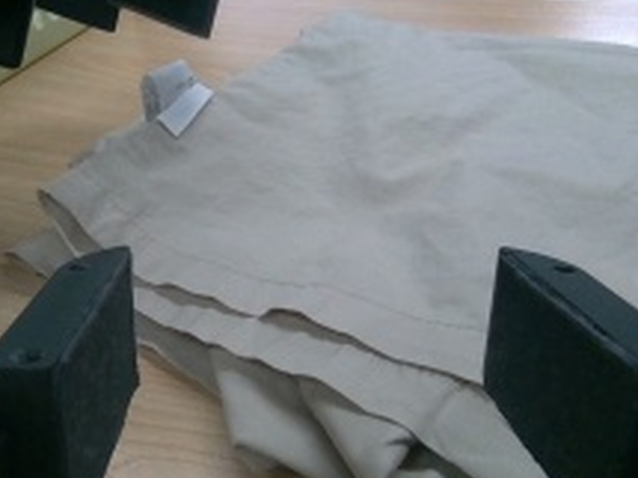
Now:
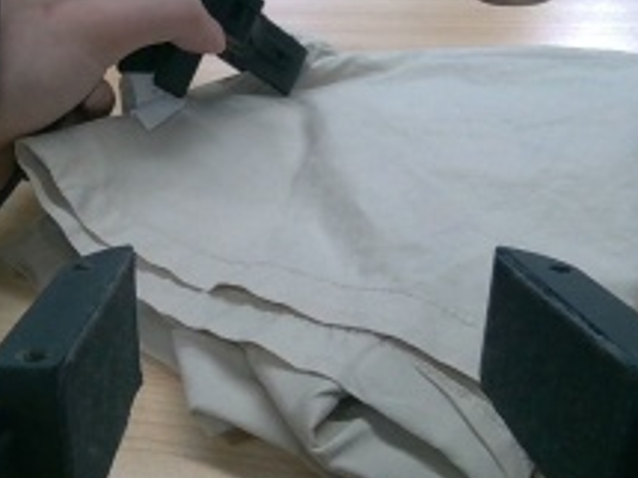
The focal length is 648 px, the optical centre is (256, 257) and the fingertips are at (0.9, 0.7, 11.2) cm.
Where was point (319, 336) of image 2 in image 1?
[388, 375]
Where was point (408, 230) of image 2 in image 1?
[480, 253]
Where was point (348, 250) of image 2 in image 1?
[416, 276]
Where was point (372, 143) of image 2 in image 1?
[431, 146]
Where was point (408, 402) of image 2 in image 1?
[495, 462]
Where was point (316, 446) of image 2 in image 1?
out of view
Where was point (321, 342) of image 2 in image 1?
[392, 383]
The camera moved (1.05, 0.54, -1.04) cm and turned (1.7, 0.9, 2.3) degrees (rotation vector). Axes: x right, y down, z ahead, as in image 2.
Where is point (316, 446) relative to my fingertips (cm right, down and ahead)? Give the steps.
Match in image 1: out of view, so can't triangulate
Depth by eye: about 13.8 cm
Right of the camera = (x - centre x) * depth / focal length = (316 - 256) * 13.8 / 648 = 1.3 cm
Down from the camera = (y - centre y) * depth / focal length = (446 - 257) * 13.8 / 648 = 4.0 cm
From the fingertips = (right, down, depth) - fingertips = (1.3, 4.0, 13.8) - (0.9, 0.7, 11.2) = (0.4, 3.3, 2.6) cm
Is that point where the fingertips would close? no
